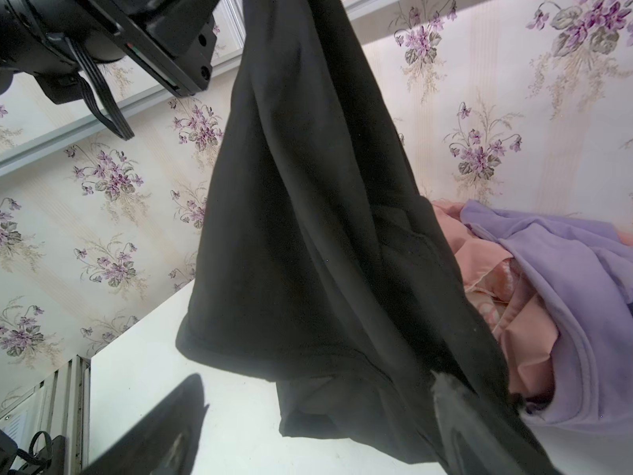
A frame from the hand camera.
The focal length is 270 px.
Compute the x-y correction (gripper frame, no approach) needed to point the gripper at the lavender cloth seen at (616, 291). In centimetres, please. right by 29.2 / down by 7.3
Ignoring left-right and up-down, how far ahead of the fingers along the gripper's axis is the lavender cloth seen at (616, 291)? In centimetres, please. 14.2
